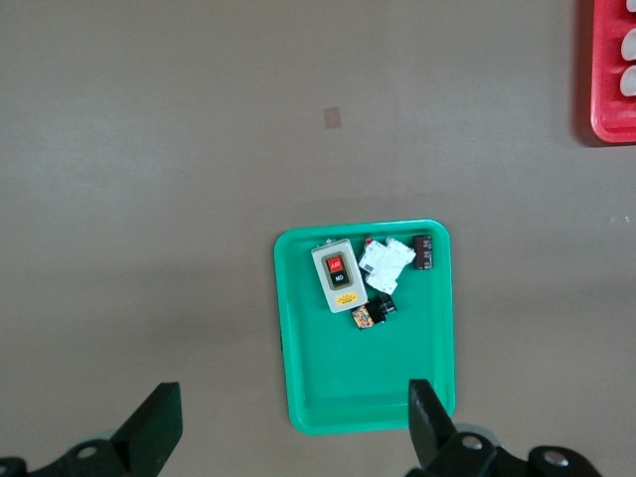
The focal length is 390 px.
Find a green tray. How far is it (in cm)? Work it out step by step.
Position in the image: (348, 375)
Edge pixels: (360, 223), (375, 429)
Apparent span = √((375 − 360)² + (429 − 223)²) = 207 px
Actual span ≈ 33.2 cm
Distance = focal length × actual span / apparent span = 390 × 33.2 / 207 = 62.6 cm
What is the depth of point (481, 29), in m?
0.560
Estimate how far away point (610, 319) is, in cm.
62.0
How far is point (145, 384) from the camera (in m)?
0.633
